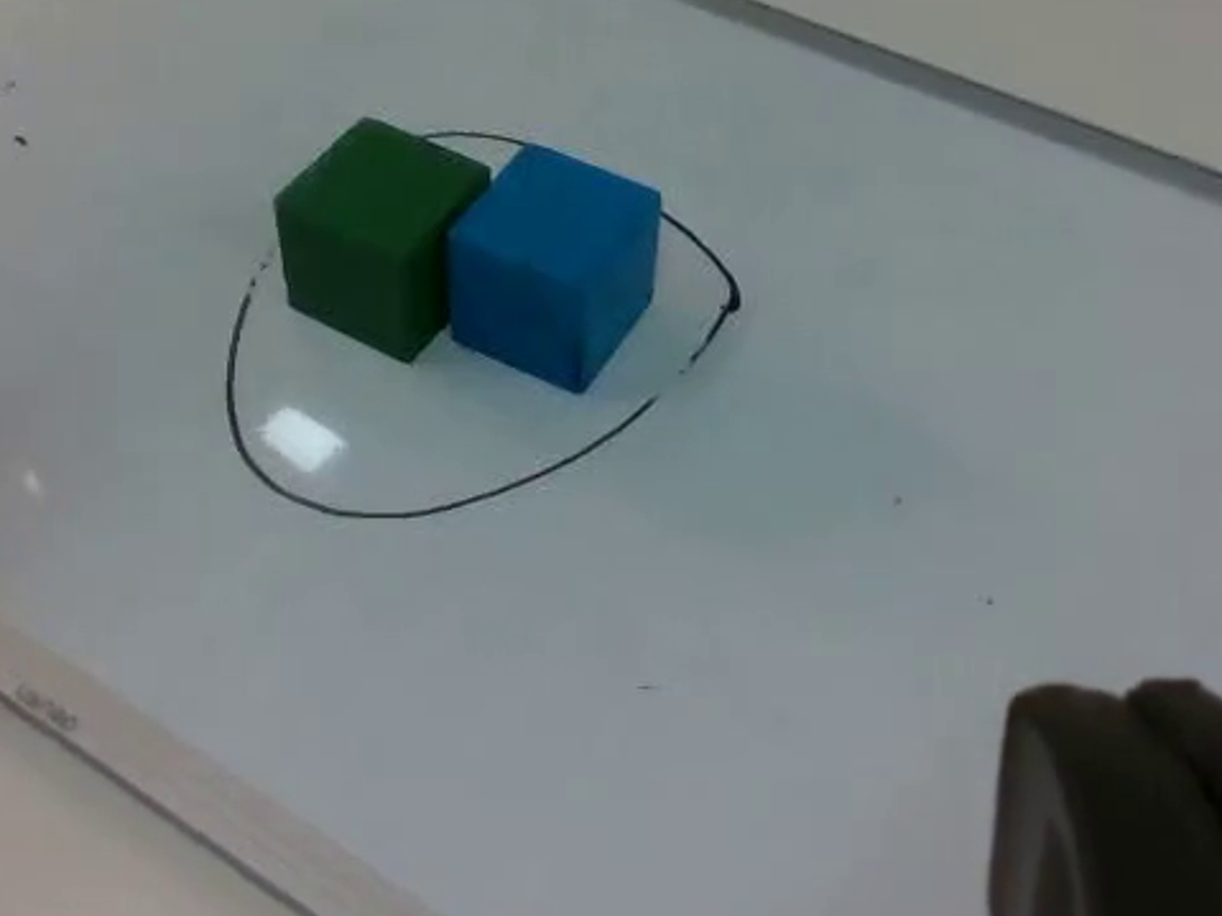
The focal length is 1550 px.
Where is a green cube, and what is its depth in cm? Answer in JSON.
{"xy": [363, 220], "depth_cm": 47.4}
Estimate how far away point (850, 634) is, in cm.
44.0
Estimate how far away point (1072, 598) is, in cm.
44.9
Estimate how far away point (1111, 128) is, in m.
0.593
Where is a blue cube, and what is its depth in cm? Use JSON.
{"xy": [552, 253], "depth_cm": 46.2}
